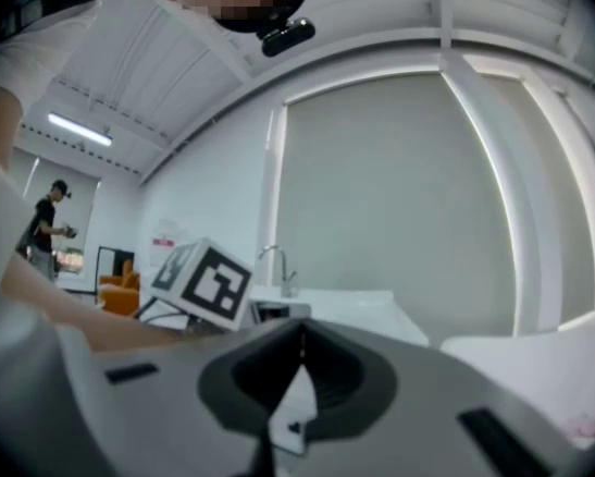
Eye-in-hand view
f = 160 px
Give the depth of the surface at (208, 210) relative to the camera. Report lengths in inches.
=> 53.0 inches.
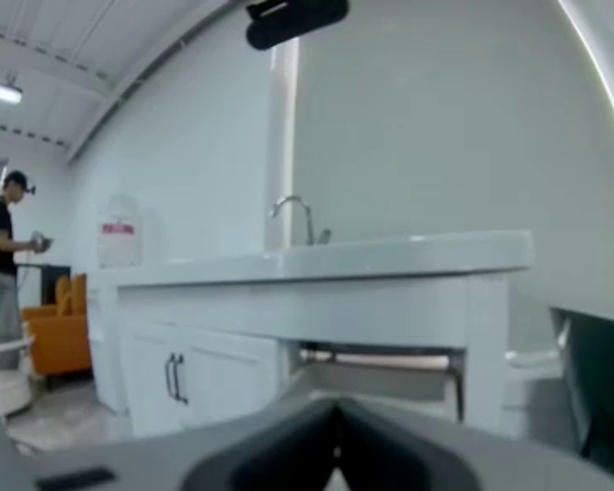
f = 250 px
Give the depth of the surface at (416, 328) relative to the camera. Report lengths in inches.
=> 11.7 inches.
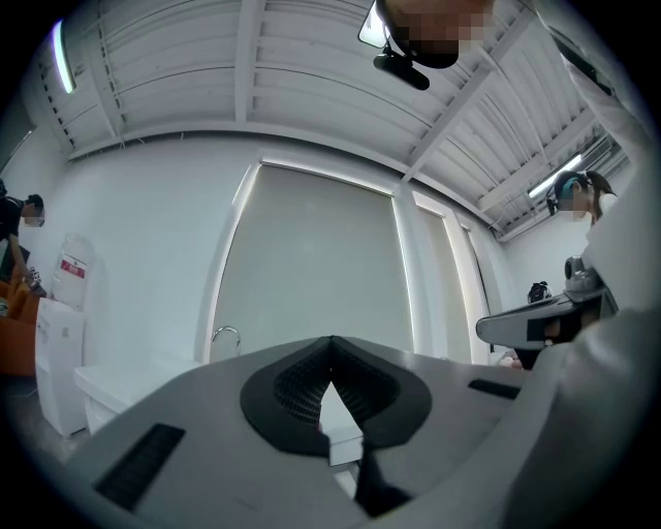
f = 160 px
Give the depth of the surface at (401, 286) relative to the camera. Report lengths in inches.
=> 52.5 inches.
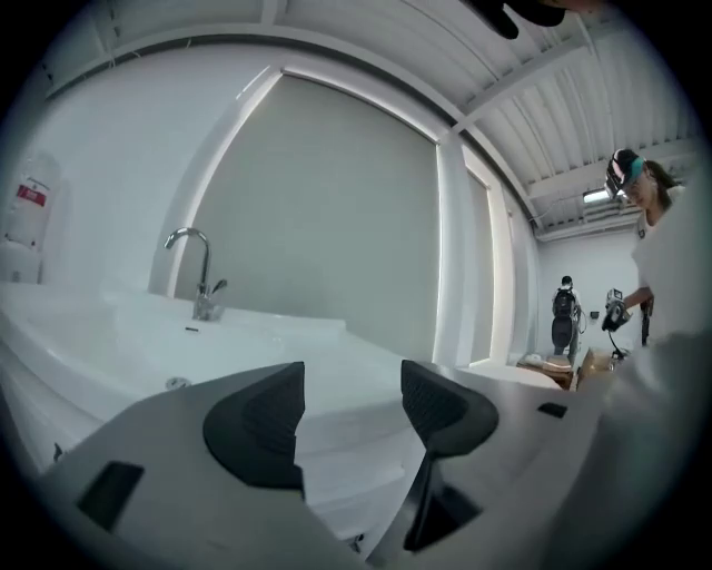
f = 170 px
Give the depth of the surface at (343, 242) relative to the camera. Report lengths in inches.
=> 34.1 inches.
